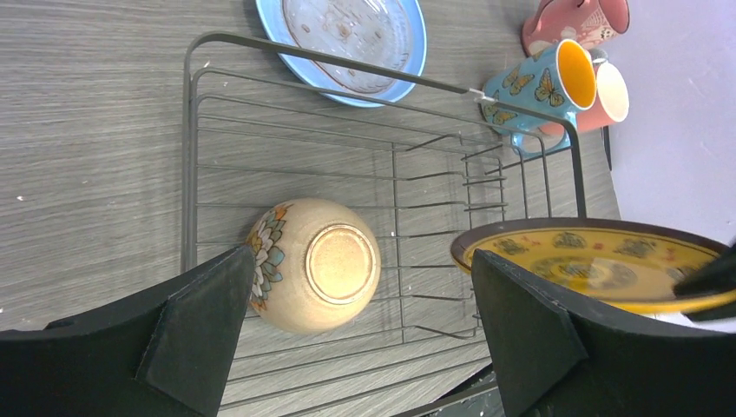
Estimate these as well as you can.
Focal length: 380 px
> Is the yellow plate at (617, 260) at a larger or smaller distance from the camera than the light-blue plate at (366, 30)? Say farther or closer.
Closer
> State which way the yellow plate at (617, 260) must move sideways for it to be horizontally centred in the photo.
Left
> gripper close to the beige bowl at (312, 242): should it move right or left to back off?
Right
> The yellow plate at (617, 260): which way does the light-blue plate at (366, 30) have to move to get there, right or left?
Right
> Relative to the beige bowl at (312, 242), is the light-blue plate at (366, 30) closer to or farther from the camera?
Farther
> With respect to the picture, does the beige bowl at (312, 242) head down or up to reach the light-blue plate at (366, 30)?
Up
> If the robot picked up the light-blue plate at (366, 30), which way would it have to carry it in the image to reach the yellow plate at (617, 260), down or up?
Down
